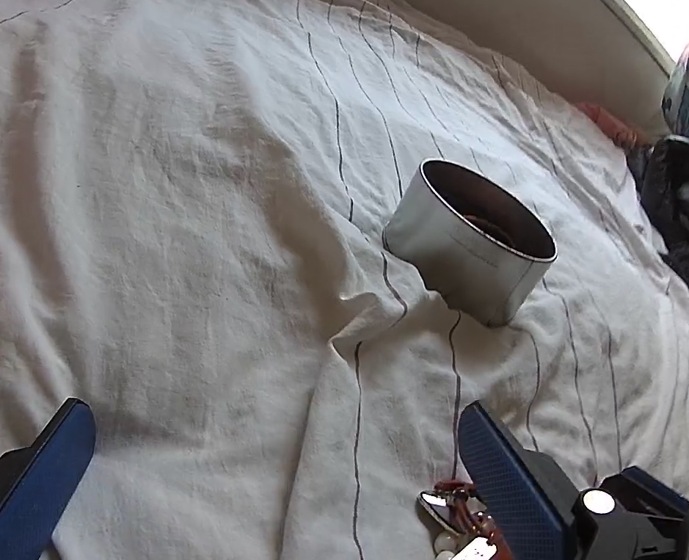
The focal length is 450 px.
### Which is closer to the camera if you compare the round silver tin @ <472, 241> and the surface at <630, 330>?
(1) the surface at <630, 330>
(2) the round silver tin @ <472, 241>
(2) the round silver tin @ <472, 241>

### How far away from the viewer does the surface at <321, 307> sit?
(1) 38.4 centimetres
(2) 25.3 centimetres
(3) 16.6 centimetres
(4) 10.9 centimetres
(3) 16.6 centimetres

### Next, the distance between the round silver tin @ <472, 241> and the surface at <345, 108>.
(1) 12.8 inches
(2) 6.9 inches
(2) 6.9 inches

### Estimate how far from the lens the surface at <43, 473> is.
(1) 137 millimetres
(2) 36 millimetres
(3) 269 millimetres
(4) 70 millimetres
(4) 70 millimetres

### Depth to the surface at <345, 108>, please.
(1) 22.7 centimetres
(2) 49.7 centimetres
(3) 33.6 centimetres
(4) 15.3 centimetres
(3) 33.6 centimetres

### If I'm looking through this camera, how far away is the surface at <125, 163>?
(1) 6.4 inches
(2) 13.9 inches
(1) 6.4 inches

